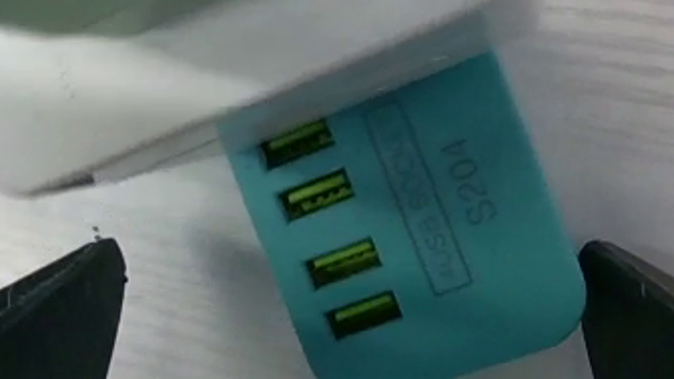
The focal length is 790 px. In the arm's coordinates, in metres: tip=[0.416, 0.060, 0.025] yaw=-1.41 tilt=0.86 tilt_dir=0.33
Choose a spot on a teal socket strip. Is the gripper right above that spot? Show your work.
Teal socket strip: at (408, 223)
Spot straight below the gripper: (347, 261)
Error right in the image ≈ 0.015 m
Error up in the image ≈ 0.009 m
Image right, in the arm's axes = (cos(yaw), sin(yaw)) = (cos(-1.41), sin(-1.41)) = (0.160, -0.987)
Image up, in the arm's axes = (-sin(yaw), cos(yaw)) = (0.987, 0.160)
Move = error right · image right + error up · image up = 0.015 · (0.160, -0.987) + 0.009 · (0.987, 0.160) = (0.011, -0.013) m
Goal = tip + move = (0.416, 0.060) + (0.011, -0.013) = (0.427, 0.047) m
Distance to move = √(0.011² + (-0.013)²) = 0.017 m
Lined up (within 0.02 m)? 0.017 < 0.02, so yes
